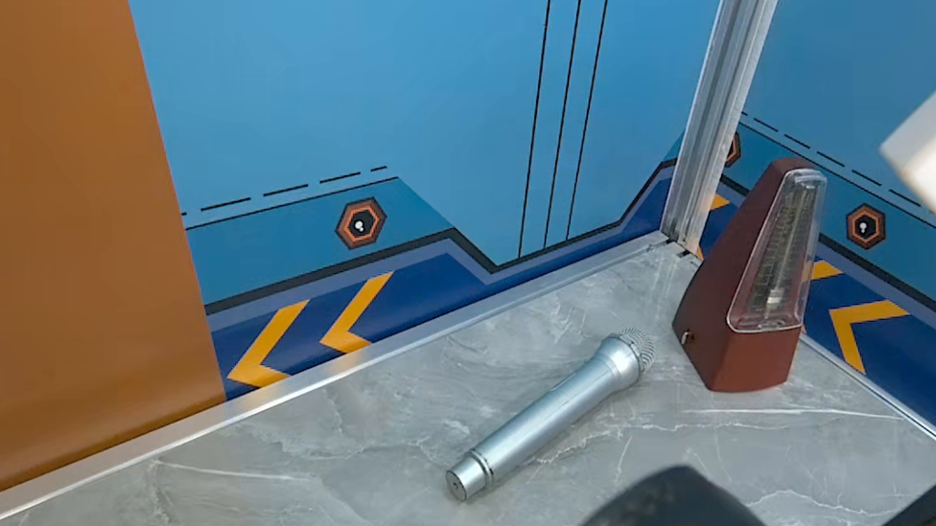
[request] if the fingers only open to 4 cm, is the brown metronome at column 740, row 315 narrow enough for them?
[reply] Nope.
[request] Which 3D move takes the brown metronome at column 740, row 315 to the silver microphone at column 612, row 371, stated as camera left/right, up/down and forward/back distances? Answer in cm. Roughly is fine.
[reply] Left: 12 cm; down: 5 cm; back: 2 cm.
